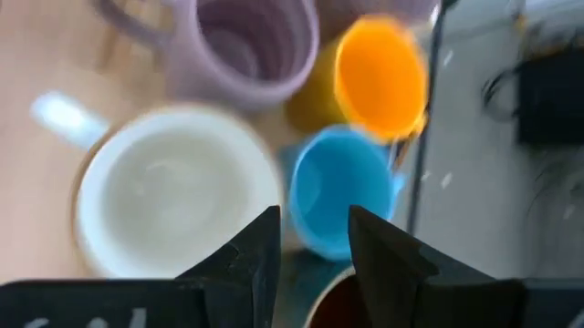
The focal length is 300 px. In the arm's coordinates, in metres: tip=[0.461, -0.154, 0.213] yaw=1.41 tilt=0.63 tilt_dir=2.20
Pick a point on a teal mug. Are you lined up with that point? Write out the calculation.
Teal mug: pixel (178, 200)
Going straight down, the gripper lands at: (211, 198)
Offset right in the picture ≈ -0.028 m
Offset up in the picture ≈ -0.003 m
Picture right, in the arm's axes = (cos(yaw), sin(yaw)) = (cos(1.41), sin(1.41)) = (0.160, 0.987)
Picture up, in the arm's axes = (-sin(yaw), cos(yaw)) = (-0.987, 0.160)
Move = offset right × picture right + offset up × picture up = -0.028 × (0.160, 0.987) + (-0.003) × (-0.987, 0.160) = (-0.002, -0.028) m
Goal = tip + move = (0.461, -0.154) + (-0.002, -0.028) = (0.459, -0.182) m
Distance to move = √((-0.002)² + (-0.028)²) = 0.028 m
Lined up (within 0.02 m)? 0.028 ≥ 0.02, so no
